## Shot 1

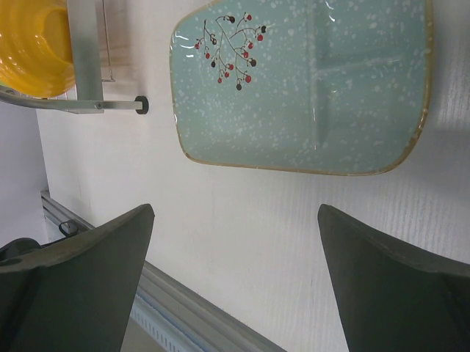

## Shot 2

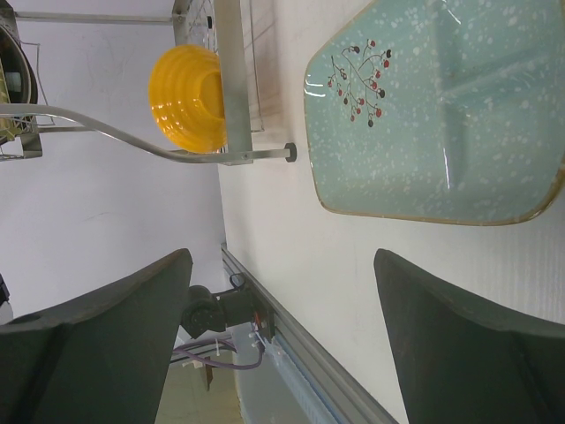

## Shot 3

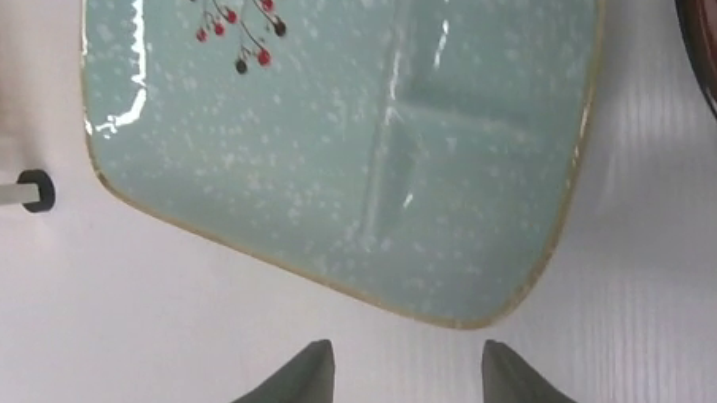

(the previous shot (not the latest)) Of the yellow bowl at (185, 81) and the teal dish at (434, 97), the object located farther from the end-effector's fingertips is the yellow bowl.
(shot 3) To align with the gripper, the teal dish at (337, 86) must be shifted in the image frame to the right.
